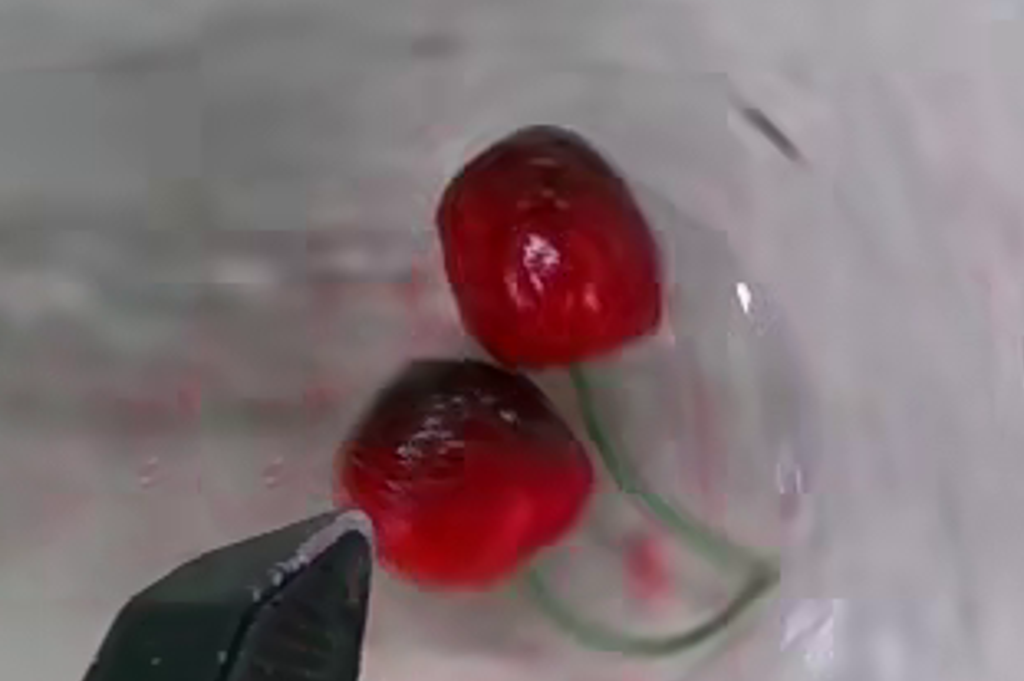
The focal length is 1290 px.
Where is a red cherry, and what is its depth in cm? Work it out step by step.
Location: (544, 235)
Opposite edges: (511, 138), (584, 356)
Apparent size = sqrt((584 - 511)^2 + (356 - 138)^2) = 230 px
Actual size ≈ 2.8 cm
Distance from the camera = focal length * actual size / apparent size = 1290 * 2.8 / 230 = 15.7 cm
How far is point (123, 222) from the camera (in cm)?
16.7
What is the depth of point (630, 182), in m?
0.180
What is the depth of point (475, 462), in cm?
15.6
